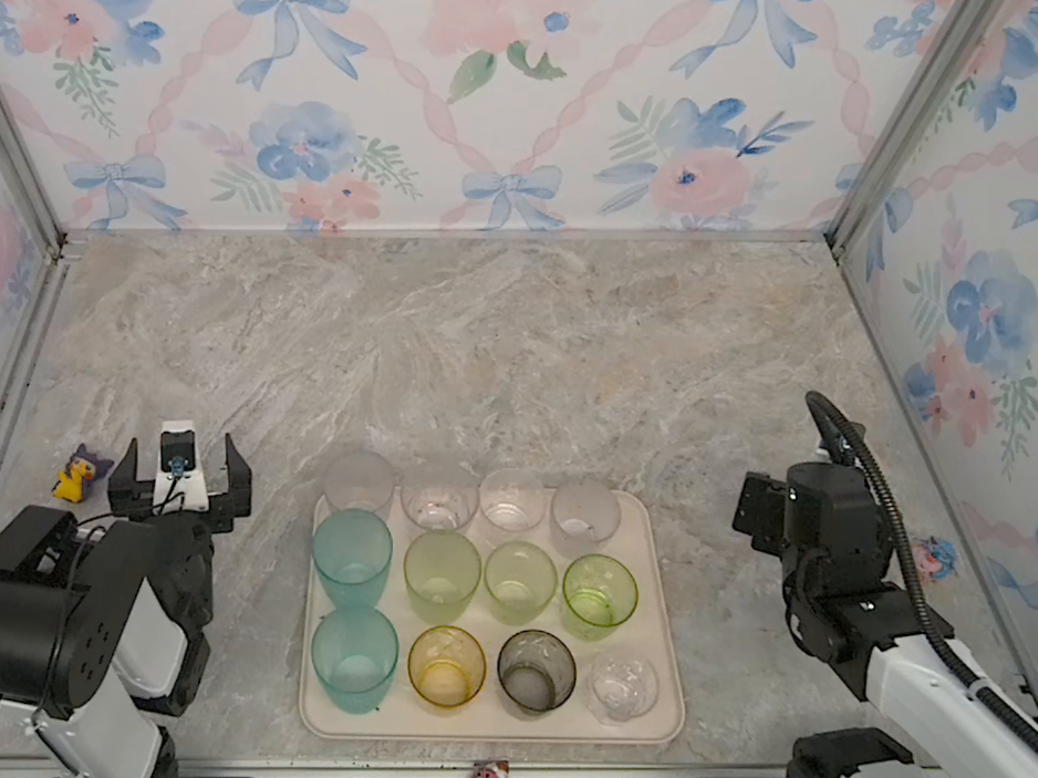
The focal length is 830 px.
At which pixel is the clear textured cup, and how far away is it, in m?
(356, 484), 0.948 m
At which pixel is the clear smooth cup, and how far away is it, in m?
(435, 500), 0.961 m
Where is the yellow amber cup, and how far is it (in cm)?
(448, 665), 84.0 cm
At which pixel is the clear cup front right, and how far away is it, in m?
(643, 447), 1.021 m
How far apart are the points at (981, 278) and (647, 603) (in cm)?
57.3
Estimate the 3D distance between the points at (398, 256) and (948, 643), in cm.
81.8
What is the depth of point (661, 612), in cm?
87.5
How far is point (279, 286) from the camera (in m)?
1.190
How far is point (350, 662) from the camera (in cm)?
84.1
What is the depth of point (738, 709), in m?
0.826
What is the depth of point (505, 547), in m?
0.851
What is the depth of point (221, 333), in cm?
113.1
